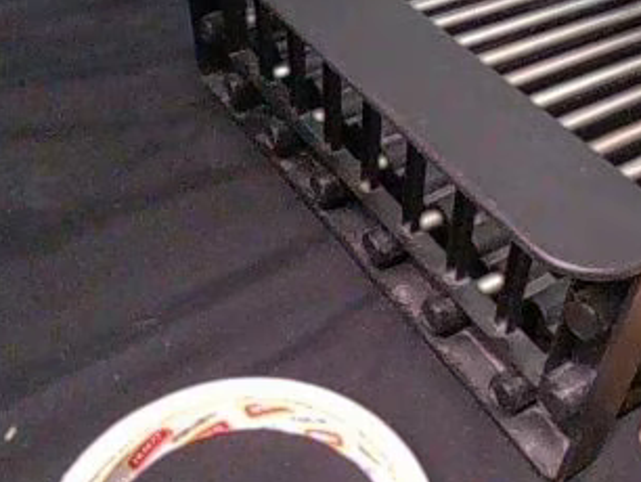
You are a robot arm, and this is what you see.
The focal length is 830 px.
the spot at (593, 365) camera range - 7.5 inches
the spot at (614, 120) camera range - 12.1 inches
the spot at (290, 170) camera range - 11.6 inches
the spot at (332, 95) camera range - 10.3 inches
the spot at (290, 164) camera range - 11.7 inches
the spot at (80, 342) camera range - 9.7 inches
